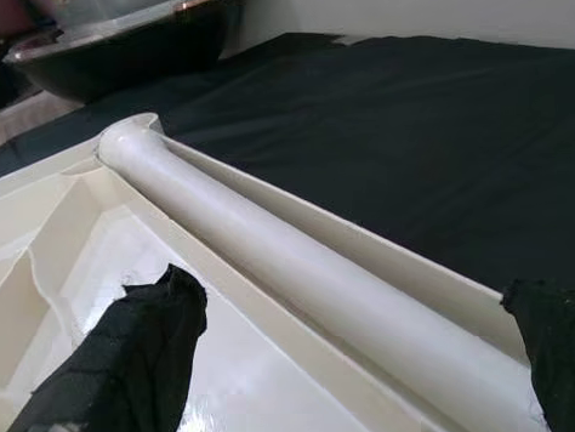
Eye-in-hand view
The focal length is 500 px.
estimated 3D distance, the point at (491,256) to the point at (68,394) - 201 millimetres
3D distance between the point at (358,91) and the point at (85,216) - 275 millimetres
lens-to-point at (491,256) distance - 222 millimetres
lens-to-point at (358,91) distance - 469 millimetres
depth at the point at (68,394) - 62 millimetres
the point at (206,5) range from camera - 661 millimetres
